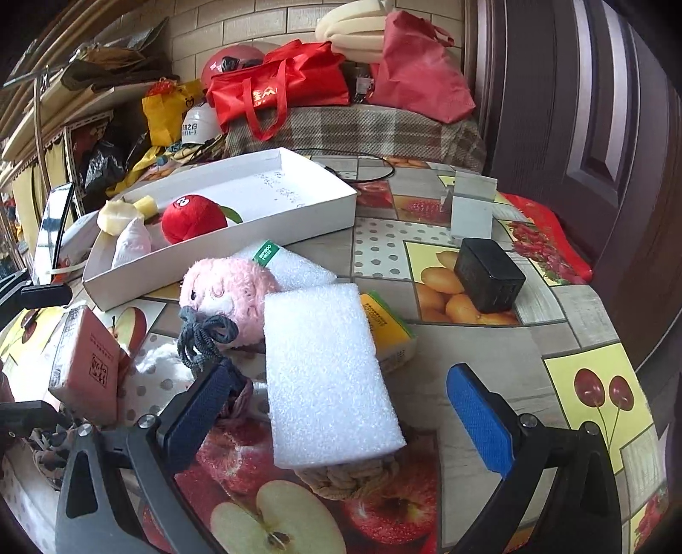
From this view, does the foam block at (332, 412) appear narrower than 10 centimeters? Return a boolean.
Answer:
true
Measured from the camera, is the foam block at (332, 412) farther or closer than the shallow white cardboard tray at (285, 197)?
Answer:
closer
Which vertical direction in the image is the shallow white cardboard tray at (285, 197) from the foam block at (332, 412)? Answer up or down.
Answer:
up
